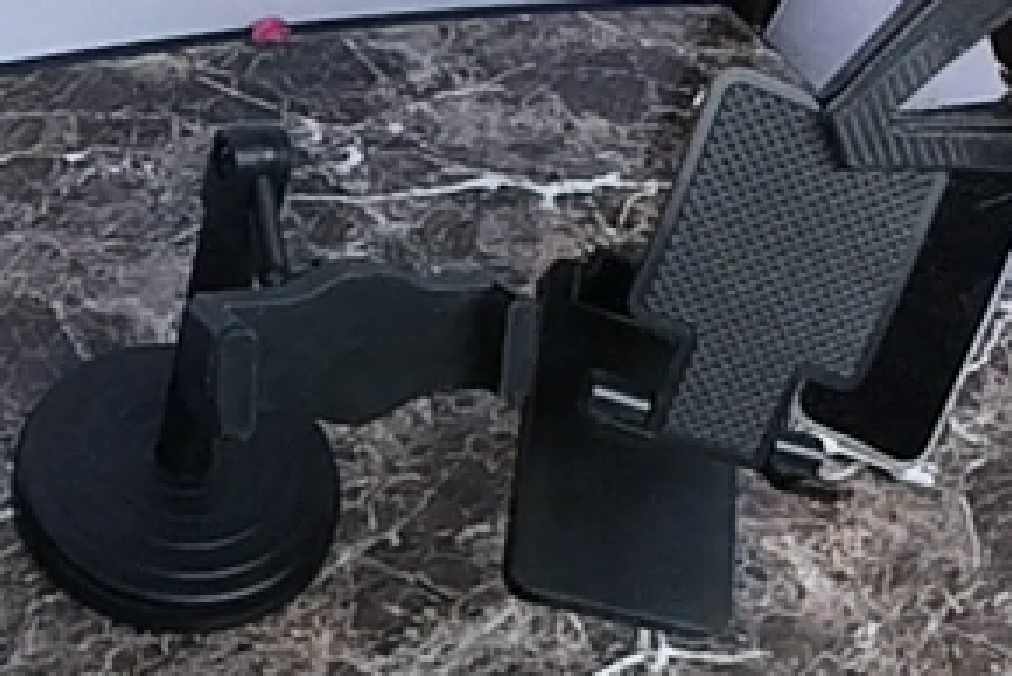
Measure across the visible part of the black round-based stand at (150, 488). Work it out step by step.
Real size ~ 10.7 cm
Endpoints: (30, 425), (312, 573)
Apparent size = sqrt((312 - 30)**2 + (573 - 425)**2) = 318 px
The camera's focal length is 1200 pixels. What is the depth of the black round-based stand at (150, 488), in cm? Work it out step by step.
Distance = focal length * real size / apparent size = 1200 * 10.7 / 318 = 40.4 cm
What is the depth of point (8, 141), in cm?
48.9
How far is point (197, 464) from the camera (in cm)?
38.7
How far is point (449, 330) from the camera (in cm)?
27.1
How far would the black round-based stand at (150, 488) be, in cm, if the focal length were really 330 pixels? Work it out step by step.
Distance = focal length * real size / apparent size = 330 * 10.7 / 318 = 11.1 cm
